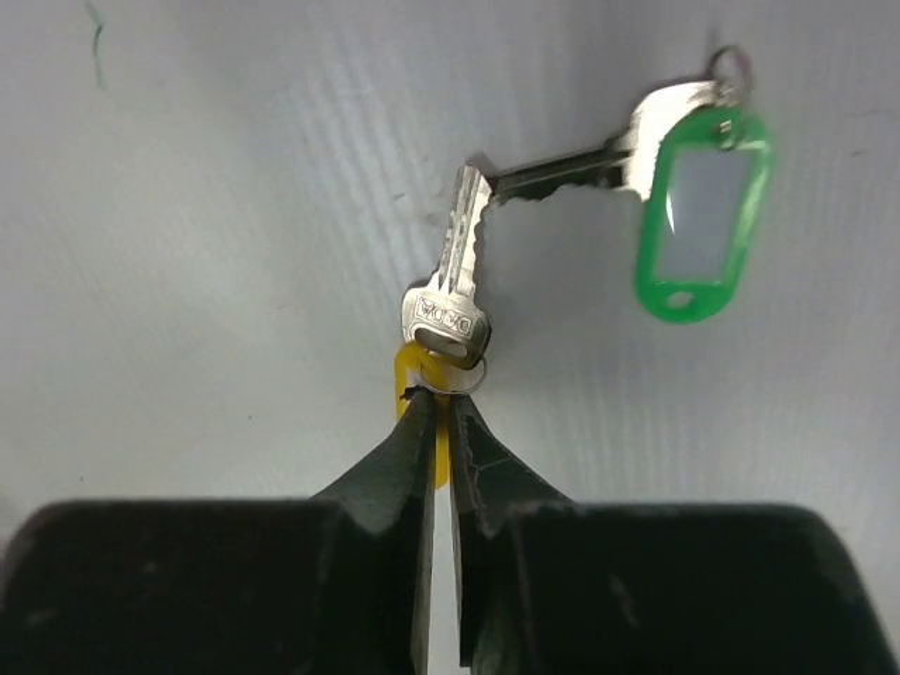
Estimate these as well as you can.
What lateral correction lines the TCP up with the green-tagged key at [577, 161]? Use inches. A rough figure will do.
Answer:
right: 1 inch
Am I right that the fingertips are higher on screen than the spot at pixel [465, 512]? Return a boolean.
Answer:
true
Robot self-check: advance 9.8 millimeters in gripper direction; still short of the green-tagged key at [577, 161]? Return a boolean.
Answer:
true
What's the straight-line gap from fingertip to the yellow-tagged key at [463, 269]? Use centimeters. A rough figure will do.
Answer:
4 centimeters
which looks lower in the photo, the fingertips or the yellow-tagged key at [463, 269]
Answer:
the fingertips
